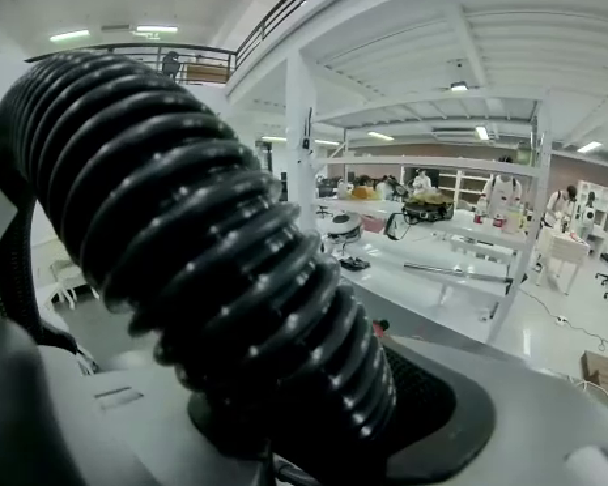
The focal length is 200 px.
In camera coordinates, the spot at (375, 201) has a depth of 190 cm.
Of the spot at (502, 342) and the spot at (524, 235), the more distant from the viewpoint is the spot at (502, 342).
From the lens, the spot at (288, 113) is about 194 cm away.
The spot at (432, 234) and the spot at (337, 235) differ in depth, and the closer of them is the spot at (337, 235).
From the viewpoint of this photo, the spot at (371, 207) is 164 cm away.
